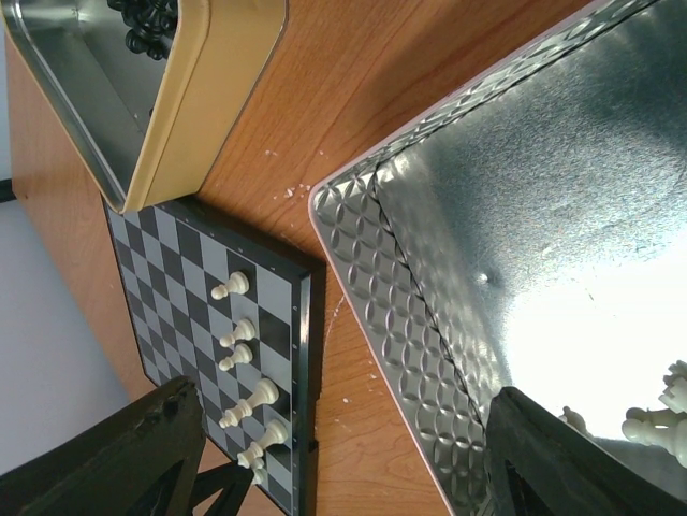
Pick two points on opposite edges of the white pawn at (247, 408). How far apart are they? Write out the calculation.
Physical size ≈ 4.3 cm
Edge pixels: (227, 427), (274, 384)
Apparent size = √((274 − 227)² + (427 − 384)²) = 64 px
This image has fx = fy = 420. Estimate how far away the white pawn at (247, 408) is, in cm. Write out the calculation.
Depth = focal length × physical size / apparent size = 420 × 4.3 / 64 = 28.2 cm
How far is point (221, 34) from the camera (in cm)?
18.7
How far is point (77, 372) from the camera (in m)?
0.712
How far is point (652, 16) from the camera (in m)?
0.119
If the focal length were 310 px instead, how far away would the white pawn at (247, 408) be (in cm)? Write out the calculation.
Depth = focal length × physical size / apparent size = 310 × 4.3 / 64 = 20.8 cm
